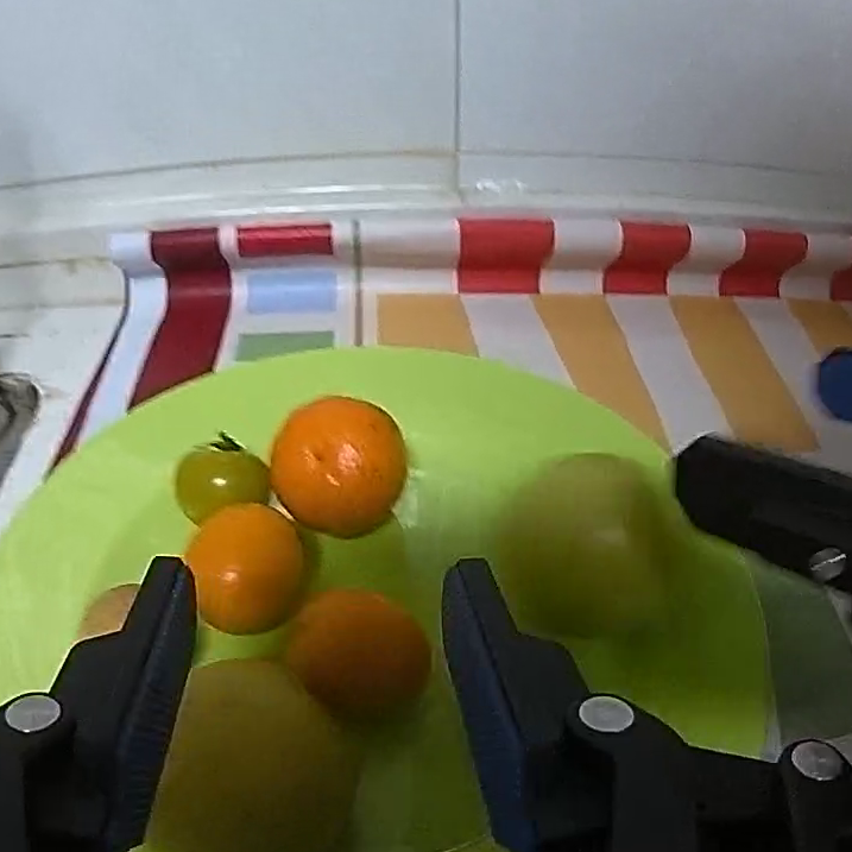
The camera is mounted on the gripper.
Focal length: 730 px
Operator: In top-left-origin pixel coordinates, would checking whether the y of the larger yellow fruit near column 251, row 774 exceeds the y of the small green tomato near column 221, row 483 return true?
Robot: yes
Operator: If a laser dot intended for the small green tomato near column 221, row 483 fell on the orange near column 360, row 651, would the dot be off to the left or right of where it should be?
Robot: right
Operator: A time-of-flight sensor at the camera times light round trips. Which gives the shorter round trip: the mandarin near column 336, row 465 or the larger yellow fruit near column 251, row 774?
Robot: the larger yellow fruit
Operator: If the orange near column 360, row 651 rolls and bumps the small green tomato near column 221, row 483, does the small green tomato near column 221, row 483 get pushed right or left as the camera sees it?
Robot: left
